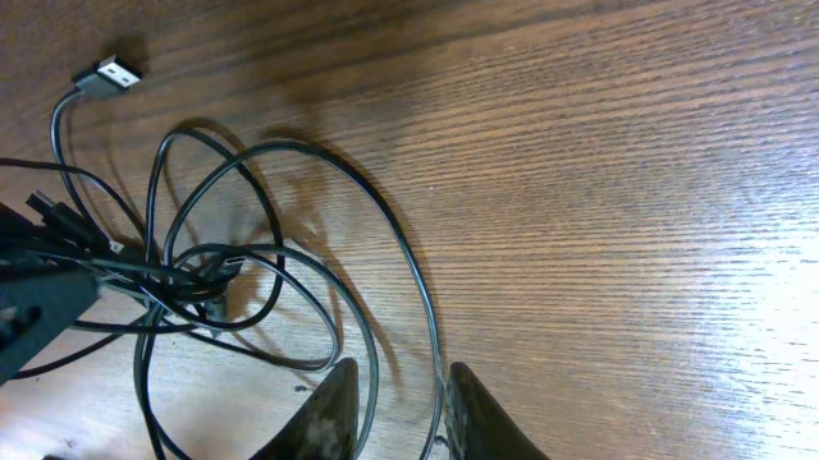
Query: Test item: indicate whether the USB plug @ column 111, row 76 is located left or right of the gripper.
Options: right | left
Result: left
Query: Project the fingertip-to-USB plug @ column 111, row 76 vector onto the approach axis: how long is it?
Options: 4.5 inches | 2.6 inches
Result: 4.5 inches
